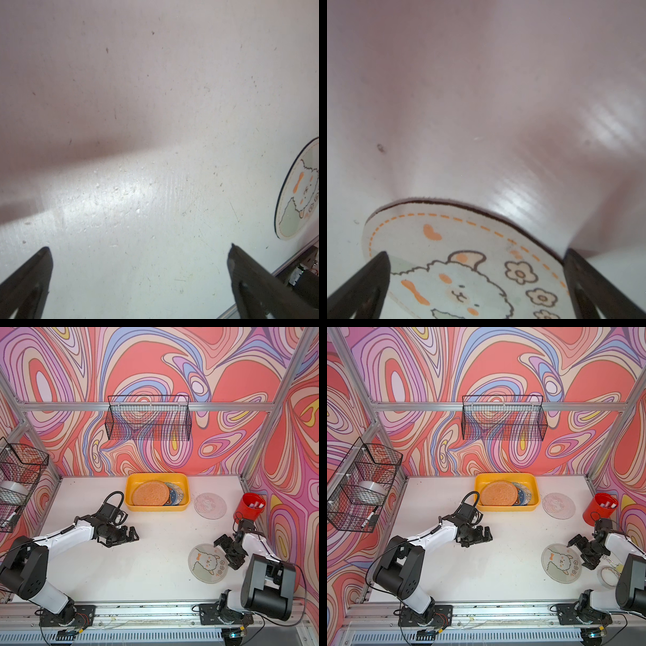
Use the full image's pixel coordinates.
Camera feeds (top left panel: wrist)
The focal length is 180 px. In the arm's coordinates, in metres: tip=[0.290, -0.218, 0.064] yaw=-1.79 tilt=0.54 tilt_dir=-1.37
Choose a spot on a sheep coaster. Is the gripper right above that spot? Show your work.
Sheep coaster: pixel (302, 187)
Where the gripper would land: (106, 211)
Offset right in the picture ≈ 0.344 m
Offset up in the picture ≈ -0.054 m (as if seen from straight overhead; perspective puts the point's pixel above the landing spot)
Picture right, in the arm's axes = (cos(yaw), sin(yaw)) = (cos(-1.79), sin(-1.79)) = (-0.217, -0.976)
Picture up, in the arm's axes = (-sin(yaw), cos(yaw)) = (0.976, -0.217)
Move = offset right × picture right + offset up × picture up = 0.344 × (-0.217, -0.976) + (-0.054) × (0.976, -0.217) = (-0.127, -0.324) m
Target = tip + move = (0.290, -0.218) + (-0.127, -0.324) = (0.163, -0.542) m
Distance to move = √((-0.127)² + (-0.324)²) = 0.348 m
Lined up (within 0.02 m)? 0.348 ≥ 0.02, so no
